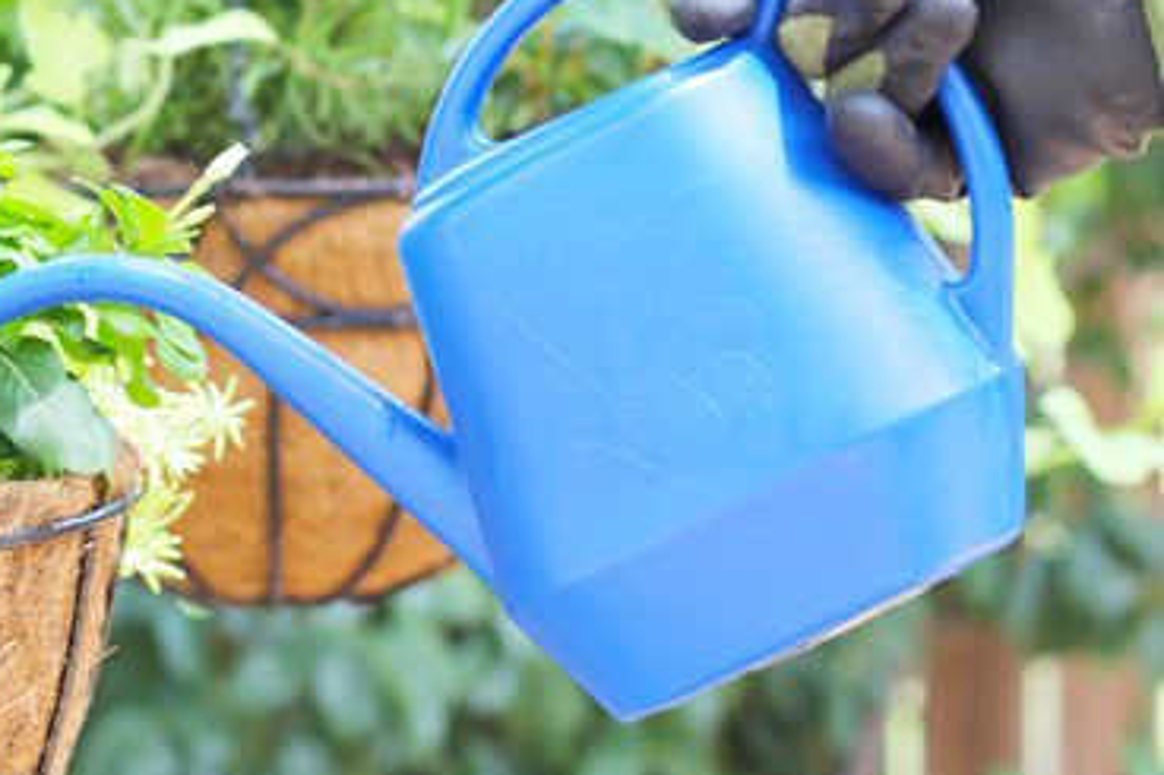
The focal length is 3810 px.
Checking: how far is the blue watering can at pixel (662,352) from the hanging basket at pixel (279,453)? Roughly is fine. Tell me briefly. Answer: That's roughly 0.5 metres.
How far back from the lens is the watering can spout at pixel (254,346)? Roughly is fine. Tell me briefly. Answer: Its depth is about 1.3 metres.
